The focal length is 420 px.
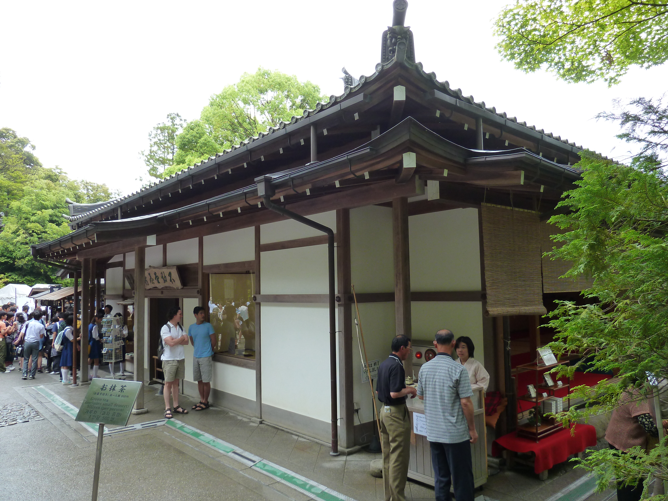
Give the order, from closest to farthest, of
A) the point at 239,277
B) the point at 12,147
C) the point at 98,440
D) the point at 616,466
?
the point at 616,466 → the point at 98,440 → the point at 239,277 → the point at 12,147

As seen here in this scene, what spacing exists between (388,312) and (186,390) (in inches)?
205

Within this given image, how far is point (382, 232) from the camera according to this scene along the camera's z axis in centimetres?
604

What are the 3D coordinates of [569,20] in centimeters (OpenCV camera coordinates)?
(323, -315, 572)

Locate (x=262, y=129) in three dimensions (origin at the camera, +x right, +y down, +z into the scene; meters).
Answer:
(-4.15, -7.02, 24.25)

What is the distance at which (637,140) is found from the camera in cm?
240

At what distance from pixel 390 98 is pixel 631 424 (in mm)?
3719

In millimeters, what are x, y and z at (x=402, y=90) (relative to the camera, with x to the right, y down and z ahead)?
(630, -1461, 3812)

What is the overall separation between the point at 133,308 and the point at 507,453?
10.5m

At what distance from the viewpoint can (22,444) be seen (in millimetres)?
6137

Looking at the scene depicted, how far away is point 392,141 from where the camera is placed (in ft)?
11.1

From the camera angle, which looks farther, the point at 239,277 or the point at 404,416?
the point at 239,277

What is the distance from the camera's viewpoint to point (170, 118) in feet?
106

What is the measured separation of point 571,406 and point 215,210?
15.8 ft

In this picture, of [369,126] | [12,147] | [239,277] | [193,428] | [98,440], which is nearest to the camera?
[98,440]

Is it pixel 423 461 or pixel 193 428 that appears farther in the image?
pixel 193 428

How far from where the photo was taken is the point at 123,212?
9.34 m

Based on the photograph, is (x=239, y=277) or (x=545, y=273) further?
(x=239, y=277)

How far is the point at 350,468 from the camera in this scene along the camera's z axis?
4.90 meters

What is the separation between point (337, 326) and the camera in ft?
18.3

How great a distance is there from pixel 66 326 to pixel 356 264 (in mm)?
10443

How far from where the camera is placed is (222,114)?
79.6 ft

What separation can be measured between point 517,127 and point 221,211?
3.94 meters
